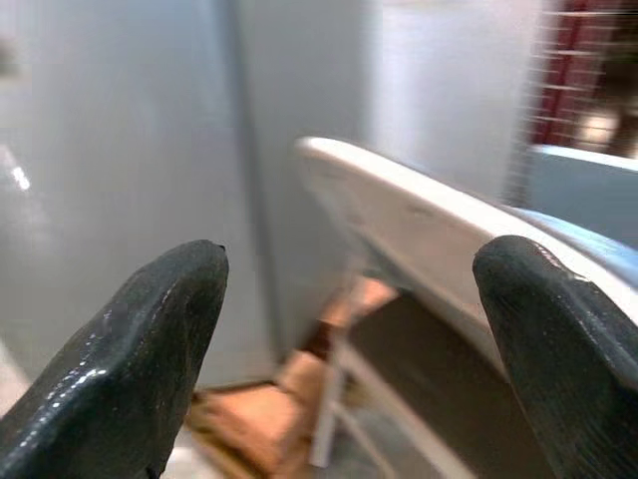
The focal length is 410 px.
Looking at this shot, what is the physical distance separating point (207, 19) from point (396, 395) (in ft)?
1.633

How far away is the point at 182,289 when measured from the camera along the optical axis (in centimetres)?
7.4

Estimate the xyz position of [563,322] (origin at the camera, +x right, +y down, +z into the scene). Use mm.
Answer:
(42, 15, 69)

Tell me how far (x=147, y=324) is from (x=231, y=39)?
1.490 feet

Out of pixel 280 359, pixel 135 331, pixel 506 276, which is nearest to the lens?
pixel 135 331

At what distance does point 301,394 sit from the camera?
30.71 inches

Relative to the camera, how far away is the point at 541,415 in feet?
0.248

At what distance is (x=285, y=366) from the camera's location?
0.807m

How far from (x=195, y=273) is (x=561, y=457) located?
0.074 m

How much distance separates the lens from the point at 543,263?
80mm

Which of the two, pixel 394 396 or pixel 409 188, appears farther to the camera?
pixel 394 396

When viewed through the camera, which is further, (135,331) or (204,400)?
(204,400)

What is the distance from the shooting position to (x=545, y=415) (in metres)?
0.074

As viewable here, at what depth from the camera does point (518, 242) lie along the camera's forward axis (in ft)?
0.300

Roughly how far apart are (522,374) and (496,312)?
15mm

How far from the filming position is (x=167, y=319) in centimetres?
6.8

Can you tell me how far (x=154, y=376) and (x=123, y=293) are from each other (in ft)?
0.052

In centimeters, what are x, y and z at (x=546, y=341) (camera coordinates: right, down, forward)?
(4.2, 2.0, 7.4)

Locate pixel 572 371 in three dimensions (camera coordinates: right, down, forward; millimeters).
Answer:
(42, 23, 67)

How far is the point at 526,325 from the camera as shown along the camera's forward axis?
81 millimetres

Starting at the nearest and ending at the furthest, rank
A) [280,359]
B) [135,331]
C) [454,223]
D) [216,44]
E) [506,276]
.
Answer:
[135,331] → [506,276] → [454,223] → [216,44] → [280,359]

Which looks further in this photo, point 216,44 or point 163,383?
point 216,44

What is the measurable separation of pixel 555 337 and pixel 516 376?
0.060 feet
